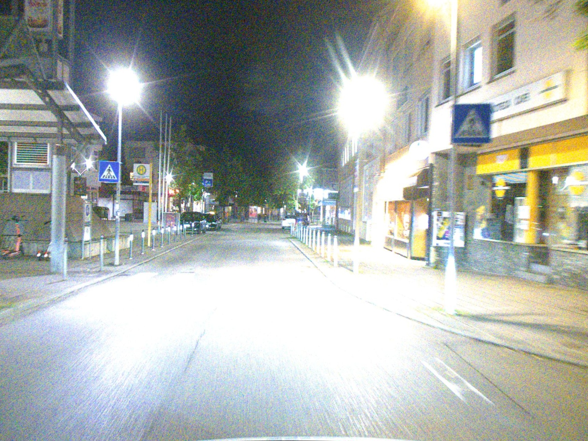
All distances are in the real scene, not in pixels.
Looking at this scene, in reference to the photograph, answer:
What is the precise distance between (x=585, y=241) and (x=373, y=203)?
22116mm

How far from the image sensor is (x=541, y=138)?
14320 millimetres

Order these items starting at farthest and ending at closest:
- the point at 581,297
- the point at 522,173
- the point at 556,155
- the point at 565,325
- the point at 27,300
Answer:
1. the point at 522,173
2. the point at 556,155
3. the point at 581,297
4. the point at 27,300
5. the point at 565,325

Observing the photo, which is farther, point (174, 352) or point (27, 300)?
point (27, 300)

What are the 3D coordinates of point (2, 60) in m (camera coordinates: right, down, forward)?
(-5.71, -2.99, 11.51)

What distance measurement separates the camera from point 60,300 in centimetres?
1071

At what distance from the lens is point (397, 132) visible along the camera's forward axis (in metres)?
27.3

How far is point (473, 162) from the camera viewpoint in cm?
1821

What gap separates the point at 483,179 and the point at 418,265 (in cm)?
334

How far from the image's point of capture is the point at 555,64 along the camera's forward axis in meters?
11.9

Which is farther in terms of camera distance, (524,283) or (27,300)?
(524,283)

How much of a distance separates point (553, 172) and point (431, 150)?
4.66 metres

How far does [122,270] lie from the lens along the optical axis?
1639cm

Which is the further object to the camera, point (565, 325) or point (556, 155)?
point (556, 155)

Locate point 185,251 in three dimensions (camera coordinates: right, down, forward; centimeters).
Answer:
(-452, 125, 2468)

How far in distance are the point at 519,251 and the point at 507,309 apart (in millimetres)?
5895

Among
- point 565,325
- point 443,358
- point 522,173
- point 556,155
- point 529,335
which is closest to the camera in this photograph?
point 443,358

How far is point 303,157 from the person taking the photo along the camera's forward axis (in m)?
78.1

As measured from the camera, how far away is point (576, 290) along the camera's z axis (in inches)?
488

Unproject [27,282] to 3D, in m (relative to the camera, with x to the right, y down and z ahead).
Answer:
(-5.82, 1.30, 12.87)

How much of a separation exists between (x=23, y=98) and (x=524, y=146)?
12617mm

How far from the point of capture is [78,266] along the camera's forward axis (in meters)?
16.9

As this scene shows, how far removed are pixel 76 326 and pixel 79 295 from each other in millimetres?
3347
